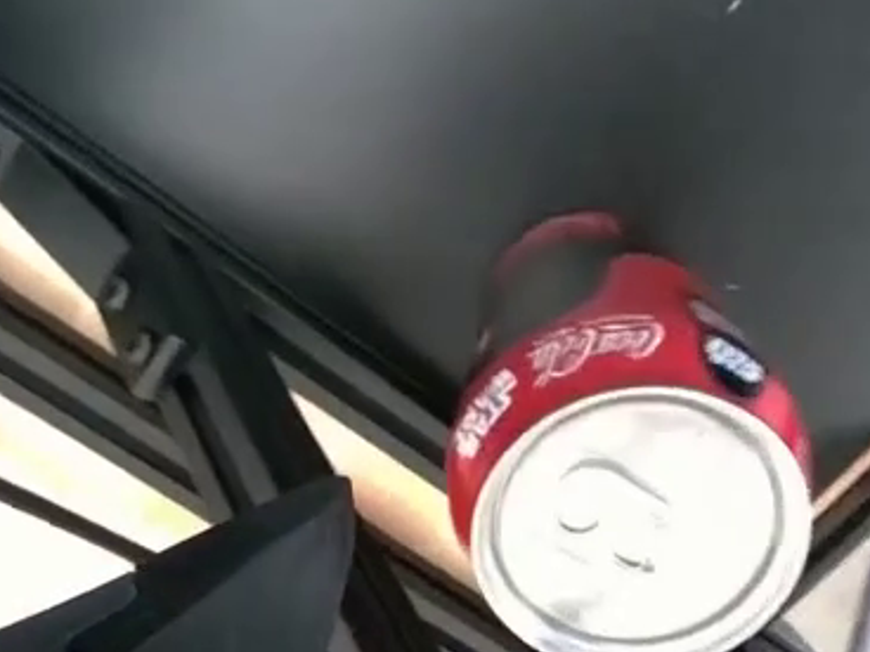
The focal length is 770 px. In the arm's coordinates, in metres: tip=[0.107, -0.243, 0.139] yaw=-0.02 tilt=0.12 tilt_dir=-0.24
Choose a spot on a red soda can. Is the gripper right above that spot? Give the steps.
Red soda can: at (634, 473)
Where the gripper would land: (587, 423)
Error right in the image ≈ 0.008 m
Error up in the image ≈ -0.011 m
Image right, in the arm's axes = (cos(yaw), sin(yaw)) = (cos(-0.02), sin(-0.02)) = (1.000, -0.020)
Image up, in the arm's axes = (-sin(yaw), cos(yaw)) = (0.020, 1.000)
Move = error right × image right + error up × image up = 0.008 × (1.000, -0.020) + (-0.011) × (0.020, 1.000) = (0.008, -0.011) m
Goal = tip + move = (0.107, -0.243) + (0.008, -0.011) = (0.115, -0.254) m
Length of the move = √(0.008² + (-0.011)²) = 0.014 m
Lined up (within 0.02 m)? 0.014 < 0.02, so yes
